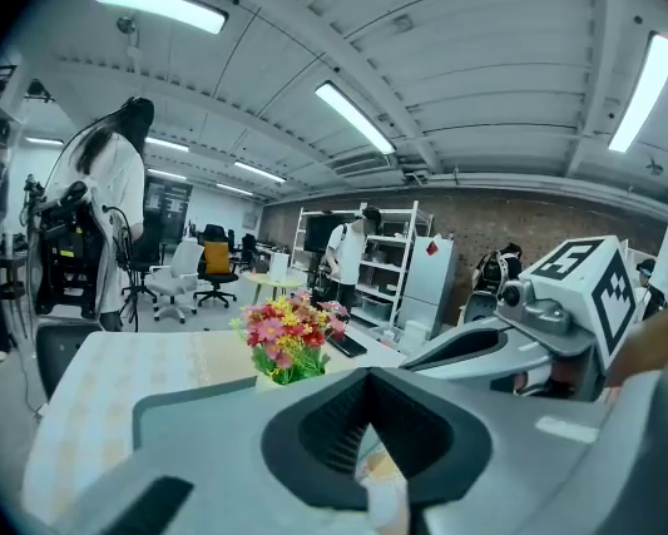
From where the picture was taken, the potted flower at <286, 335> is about 226 millimeters away.
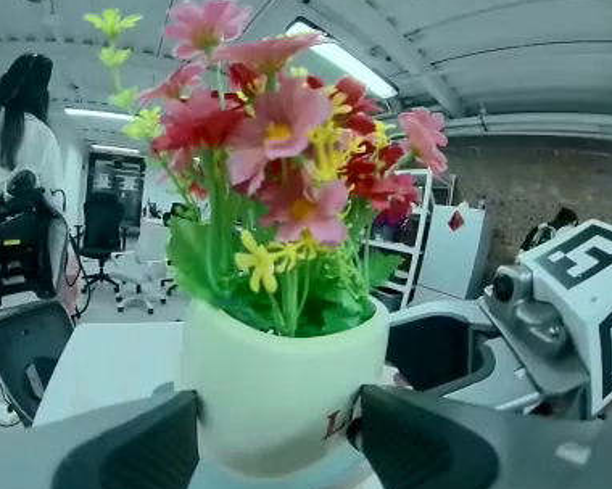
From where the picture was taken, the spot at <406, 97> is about 2830 millimeters away.
